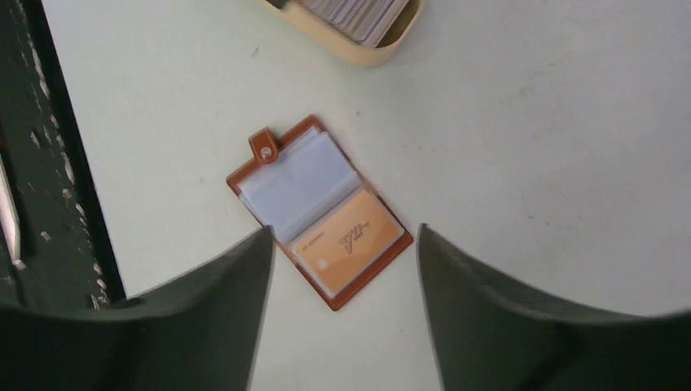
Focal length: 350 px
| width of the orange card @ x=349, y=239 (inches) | 2.3 |
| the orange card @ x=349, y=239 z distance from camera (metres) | 0.326 |
